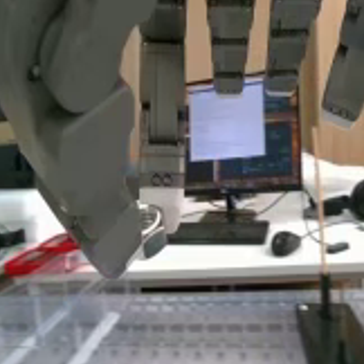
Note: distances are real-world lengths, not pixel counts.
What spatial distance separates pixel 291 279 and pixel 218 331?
40.5 cm

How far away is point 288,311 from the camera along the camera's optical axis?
38.8cm

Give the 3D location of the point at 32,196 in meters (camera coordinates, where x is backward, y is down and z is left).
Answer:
(-1.159, 0.040, 0.537)

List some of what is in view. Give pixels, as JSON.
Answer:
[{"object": "nut", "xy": [149, 216]}]

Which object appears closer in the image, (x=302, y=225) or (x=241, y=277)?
(x=241, y=277)

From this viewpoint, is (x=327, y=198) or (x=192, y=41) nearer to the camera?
(x=327, y=198)

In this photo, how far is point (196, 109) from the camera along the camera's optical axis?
1151 millimetres

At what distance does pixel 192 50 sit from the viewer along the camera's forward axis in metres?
2.772

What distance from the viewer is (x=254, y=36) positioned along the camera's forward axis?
2.657m

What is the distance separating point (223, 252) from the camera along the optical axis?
0.835 m

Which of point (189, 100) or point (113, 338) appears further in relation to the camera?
point (189, 100)

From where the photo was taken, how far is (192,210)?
1313mm

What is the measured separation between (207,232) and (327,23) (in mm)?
2048

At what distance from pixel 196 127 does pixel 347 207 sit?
0.575 metres

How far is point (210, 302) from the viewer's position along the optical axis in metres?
0.438

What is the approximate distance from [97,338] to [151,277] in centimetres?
40.5

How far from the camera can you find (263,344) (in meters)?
0.333

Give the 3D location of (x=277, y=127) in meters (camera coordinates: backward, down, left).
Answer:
(-1.039, -0.143, -0.329)
